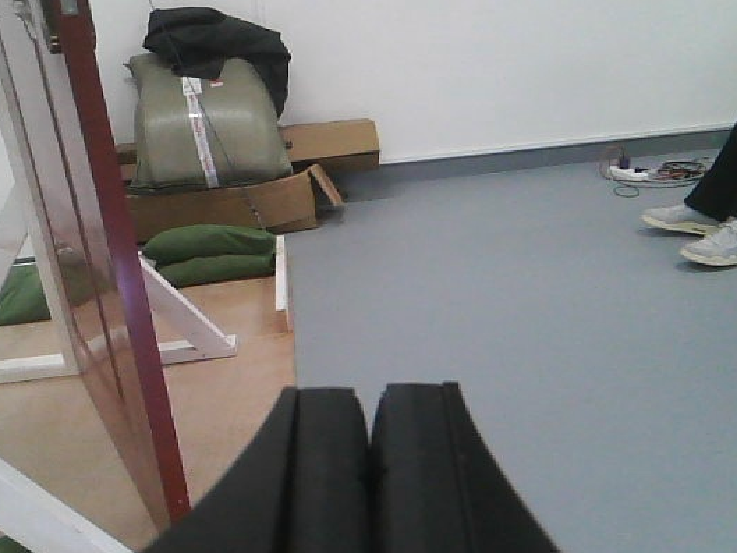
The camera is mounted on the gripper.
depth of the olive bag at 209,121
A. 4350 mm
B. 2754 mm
B
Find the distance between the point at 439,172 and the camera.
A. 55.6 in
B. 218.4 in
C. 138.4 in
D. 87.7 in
C
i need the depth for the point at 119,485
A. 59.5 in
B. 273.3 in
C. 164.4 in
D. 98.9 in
A
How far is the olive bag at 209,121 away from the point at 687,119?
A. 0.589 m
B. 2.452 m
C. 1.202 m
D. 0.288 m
B
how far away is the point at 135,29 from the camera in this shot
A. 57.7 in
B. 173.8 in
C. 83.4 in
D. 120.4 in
D
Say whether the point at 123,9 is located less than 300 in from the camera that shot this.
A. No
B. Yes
B
